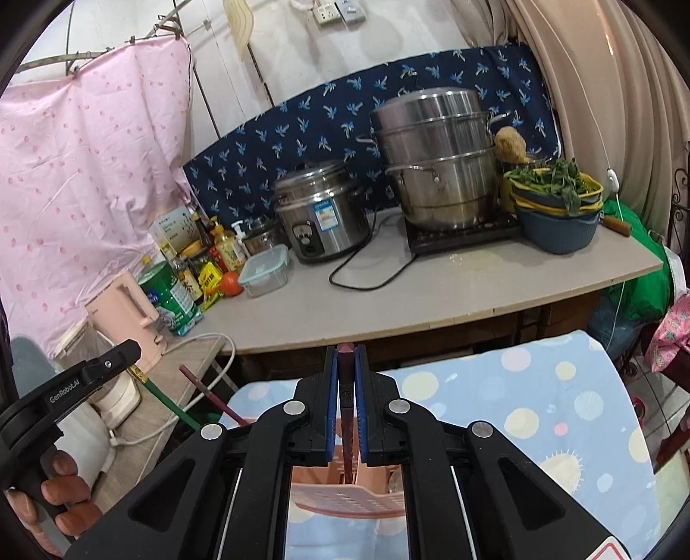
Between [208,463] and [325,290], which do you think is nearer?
[208,463]

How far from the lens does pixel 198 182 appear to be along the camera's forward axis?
963mm

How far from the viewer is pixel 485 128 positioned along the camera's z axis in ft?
1.443

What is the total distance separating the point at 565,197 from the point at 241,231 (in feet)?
3.487

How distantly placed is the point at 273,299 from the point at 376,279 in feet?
0.917

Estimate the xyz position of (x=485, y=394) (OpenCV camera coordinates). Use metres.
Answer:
(0.189, 0.143, 0.309)

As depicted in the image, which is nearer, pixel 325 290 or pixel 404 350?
pixel 404 350

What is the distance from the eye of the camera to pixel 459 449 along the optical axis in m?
0.059

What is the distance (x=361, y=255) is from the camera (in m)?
0.730

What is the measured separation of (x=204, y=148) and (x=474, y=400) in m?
1.305

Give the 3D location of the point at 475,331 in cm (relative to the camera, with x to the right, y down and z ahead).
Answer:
(27.7, 9.0, 52.5)

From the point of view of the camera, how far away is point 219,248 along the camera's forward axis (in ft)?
2.893

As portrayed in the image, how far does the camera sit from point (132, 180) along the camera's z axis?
0.677 metres

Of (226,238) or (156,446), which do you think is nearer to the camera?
(156,446)

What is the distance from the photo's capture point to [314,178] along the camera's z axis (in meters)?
0.645

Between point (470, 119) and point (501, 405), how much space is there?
1.704ft

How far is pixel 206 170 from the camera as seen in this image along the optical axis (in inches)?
36.48
